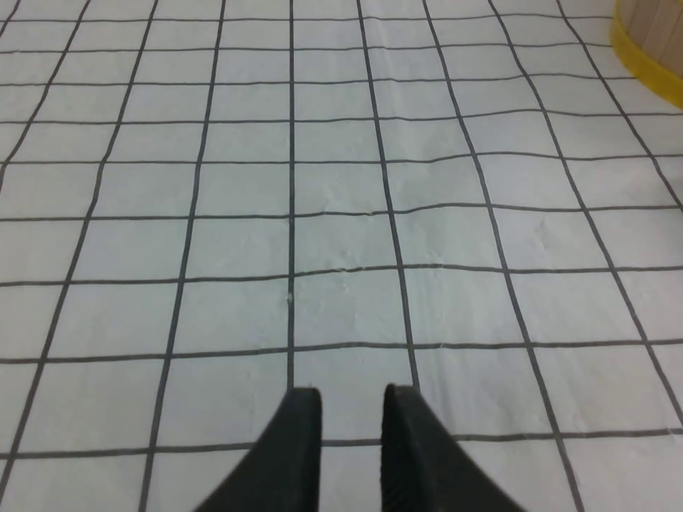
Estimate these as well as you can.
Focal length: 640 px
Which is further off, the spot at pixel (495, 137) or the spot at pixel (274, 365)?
spot at pixel (495, 137)
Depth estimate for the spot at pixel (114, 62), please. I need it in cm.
40.1
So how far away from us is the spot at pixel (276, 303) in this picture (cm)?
27.3
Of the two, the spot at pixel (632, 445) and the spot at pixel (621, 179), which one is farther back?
spot at pixel (621, 179)
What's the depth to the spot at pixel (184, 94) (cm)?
37.9
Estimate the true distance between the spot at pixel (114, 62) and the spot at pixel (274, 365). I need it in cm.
25.0
